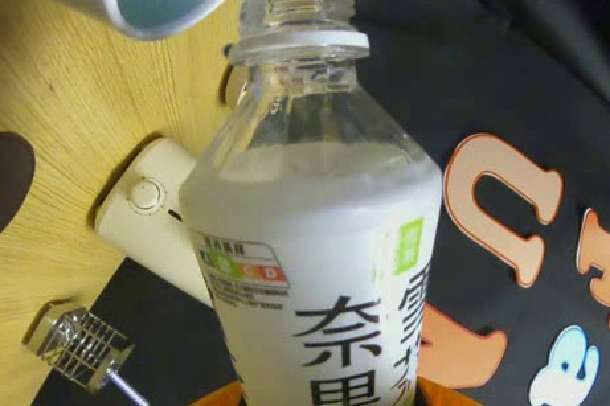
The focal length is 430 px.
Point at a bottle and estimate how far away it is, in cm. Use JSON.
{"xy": [326, 277], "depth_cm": 7.7}
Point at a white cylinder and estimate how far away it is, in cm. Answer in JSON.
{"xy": [150, 217], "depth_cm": 36.0}
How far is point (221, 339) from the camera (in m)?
0.59
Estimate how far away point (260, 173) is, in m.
0.08
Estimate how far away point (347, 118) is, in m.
0.08
